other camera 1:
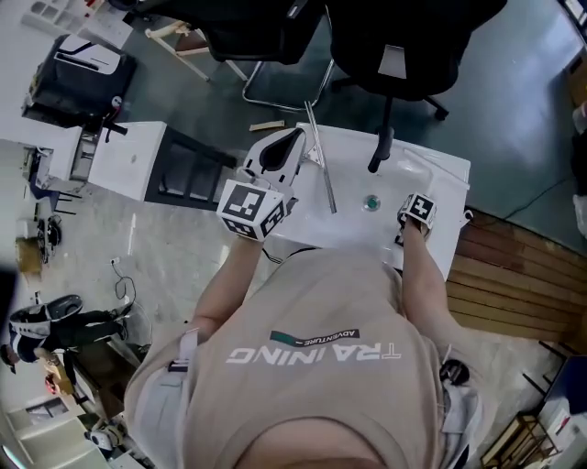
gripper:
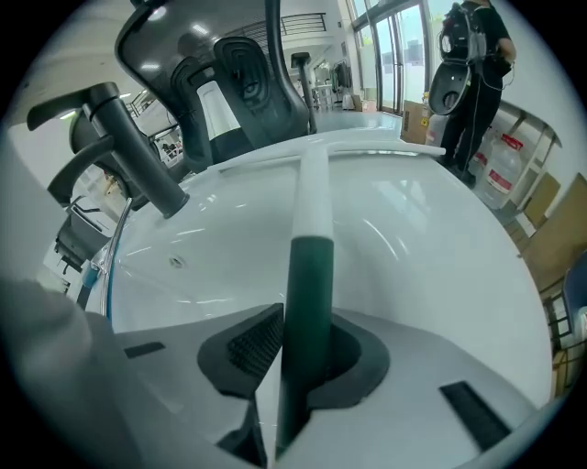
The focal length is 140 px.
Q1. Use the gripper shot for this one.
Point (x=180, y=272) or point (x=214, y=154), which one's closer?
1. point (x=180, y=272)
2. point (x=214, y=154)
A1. 1.

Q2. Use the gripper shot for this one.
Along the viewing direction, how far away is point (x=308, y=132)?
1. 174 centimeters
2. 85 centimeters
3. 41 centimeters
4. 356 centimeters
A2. 3.

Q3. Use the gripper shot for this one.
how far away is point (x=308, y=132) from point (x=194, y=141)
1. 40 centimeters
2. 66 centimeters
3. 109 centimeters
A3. 1.

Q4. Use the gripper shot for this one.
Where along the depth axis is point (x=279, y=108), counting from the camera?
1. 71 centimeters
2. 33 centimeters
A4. 2.

